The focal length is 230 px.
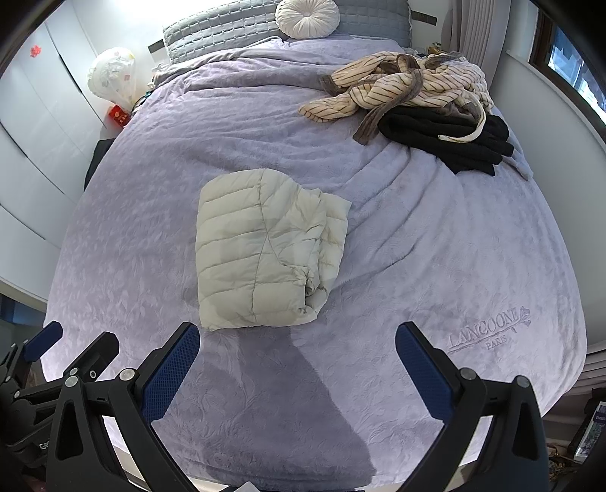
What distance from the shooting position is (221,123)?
62.8 cm

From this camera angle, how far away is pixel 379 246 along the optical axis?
13.65 inches

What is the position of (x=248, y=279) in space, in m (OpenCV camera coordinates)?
(-0.072, 0.032, 0.352)

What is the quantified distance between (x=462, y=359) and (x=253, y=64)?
125.6cm

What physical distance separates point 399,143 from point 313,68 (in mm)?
483

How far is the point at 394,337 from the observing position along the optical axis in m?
0.284

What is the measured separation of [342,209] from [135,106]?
78.80 inches

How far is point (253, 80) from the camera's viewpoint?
0.747 m

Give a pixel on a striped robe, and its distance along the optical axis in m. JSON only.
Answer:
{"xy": [402, 83], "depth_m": 0.398}

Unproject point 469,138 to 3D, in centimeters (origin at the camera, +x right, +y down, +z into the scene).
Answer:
(42.5, -29.2, 39.3)

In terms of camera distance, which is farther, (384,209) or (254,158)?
(254,158)

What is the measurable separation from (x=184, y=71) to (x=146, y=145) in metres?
0.692

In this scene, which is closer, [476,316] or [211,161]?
[476,316]

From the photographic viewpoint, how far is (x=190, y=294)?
14.51 inches

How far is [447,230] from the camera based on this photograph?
0.331 m

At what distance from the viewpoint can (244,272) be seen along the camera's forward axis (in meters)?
0.359

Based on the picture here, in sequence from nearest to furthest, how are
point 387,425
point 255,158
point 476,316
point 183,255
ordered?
point 387,425
point 476,316
point 183,255
point 255,158

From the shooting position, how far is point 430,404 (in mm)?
67
